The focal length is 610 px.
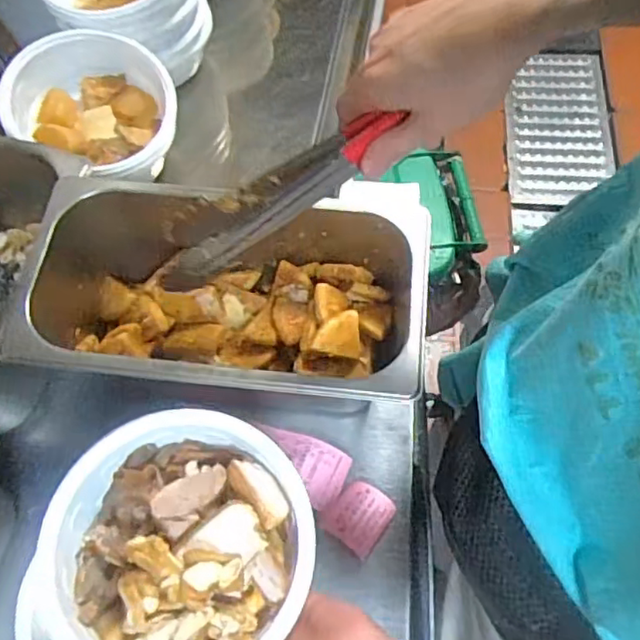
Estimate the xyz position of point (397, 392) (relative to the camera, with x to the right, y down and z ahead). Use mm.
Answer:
(57, 53, 448)

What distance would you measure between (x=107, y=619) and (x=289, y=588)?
0.407ft

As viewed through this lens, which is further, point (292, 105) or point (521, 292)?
point (292, 105)

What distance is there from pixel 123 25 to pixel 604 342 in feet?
1.94

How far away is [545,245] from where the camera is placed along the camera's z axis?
0.39 meters

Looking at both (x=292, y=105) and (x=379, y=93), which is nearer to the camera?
(x=379, y=93)

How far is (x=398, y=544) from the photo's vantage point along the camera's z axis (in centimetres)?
55.1

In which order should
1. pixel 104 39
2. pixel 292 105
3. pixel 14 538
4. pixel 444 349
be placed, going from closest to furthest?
pixel 14 538 → pixel 104 39 → pixel 292 105 → pixel 444 349

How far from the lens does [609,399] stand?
0.30 metres

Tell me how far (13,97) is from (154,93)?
145 mm

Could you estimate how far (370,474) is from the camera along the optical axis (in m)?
0.57

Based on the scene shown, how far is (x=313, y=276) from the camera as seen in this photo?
1.889 feet

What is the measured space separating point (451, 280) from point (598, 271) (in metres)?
0.76

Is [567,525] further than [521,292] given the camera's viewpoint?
No

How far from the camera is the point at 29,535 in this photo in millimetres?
553

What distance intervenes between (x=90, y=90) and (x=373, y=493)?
0.51 m

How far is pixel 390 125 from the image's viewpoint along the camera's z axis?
377mm

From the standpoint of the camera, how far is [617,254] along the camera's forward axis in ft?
0.94

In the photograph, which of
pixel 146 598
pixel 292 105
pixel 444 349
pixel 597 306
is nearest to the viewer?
pixel 597 306

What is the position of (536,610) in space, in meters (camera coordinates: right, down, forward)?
(0.152, 0.204, 0.432)

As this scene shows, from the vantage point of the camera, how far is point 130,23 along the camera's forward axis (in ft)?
2.14

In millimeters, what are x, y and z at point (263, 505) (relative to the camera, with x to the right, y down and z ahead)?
(-37, 123, 407)

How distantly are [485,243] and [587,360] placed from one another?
78.6cm
